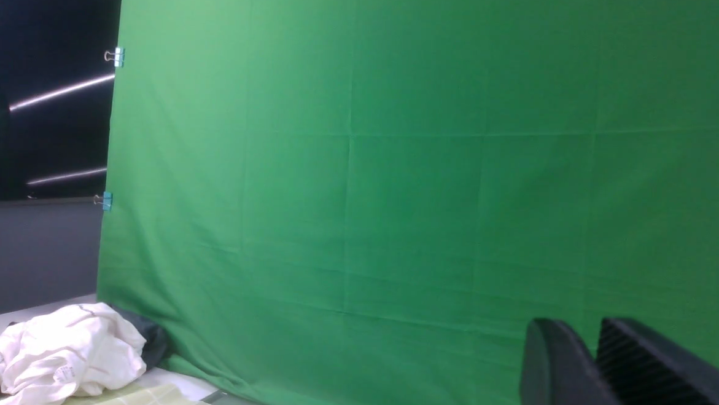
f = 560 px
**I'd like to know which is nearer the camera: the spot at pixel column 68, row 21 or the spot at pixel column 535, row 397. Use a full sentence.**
Of the spot at pixel column 535, row 397 and the spot at pixel column 68, row 21, the one nearer the lens is the spot at pixel column 535, row 397.

